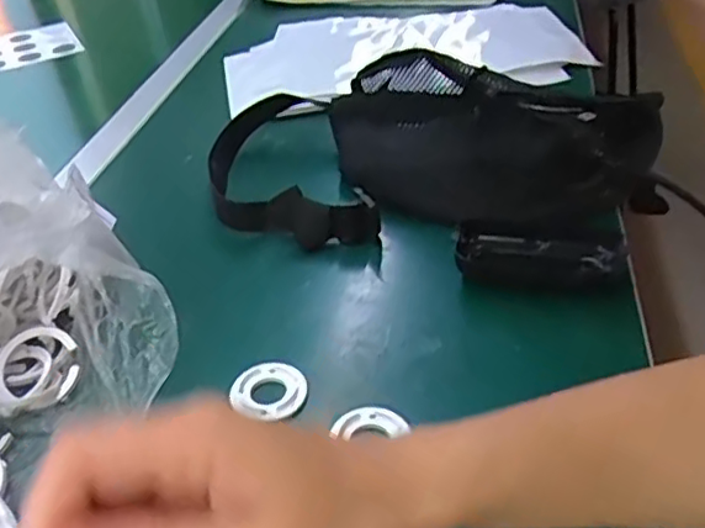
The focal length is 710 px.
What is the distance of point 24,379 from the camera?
43.9 centimetres

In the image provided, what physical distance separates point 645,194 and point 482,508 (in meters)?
0.387

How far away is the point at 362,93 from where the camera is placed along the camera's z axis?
657 mm

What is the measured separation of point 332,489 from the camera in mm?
220

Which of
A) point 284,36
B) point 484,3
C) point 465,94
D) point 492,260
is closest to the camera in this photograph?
point 492,260

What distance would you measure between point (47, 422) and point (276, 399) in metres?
0.131

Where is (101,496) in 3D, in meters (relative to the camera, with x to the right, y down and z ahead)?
(-0.072, 0.067, 0.205)

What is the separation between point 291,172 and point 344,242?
0.147 meters

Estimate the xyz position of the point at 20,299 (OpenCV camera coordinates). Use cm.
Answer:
(-22.0, 2.3, 47.1)

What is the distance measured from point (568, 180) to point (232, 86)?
43.0cm

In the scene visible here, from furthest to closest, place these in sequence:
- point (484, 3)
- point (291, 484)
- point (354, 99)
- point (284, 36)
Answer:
point (484, 3) > point (284, 36) > point (354, 99) > point (291, 484)

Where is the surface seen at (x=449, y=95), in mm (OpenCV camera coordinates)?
(77, -135, 568)

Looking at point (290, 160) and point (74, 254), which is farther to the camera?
point (290, 160)

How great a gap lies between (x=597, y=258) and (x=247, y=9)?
0.763 meters

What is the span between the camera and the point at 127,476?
0.207 meters

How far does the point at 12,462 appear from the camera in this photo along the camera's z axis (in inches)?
15.53

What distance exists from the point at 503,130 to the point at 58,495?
0.410 metres

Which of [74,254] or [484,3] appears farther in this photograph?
[484,3]

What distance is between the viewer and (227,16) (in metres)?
1.033

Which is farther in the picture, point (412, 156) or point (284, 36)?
point (284, 36)

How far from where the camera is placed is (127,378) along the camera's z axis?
0.417 m

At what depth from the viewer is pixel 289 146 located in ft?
2.303

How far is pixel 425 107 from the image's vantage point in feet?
2.015
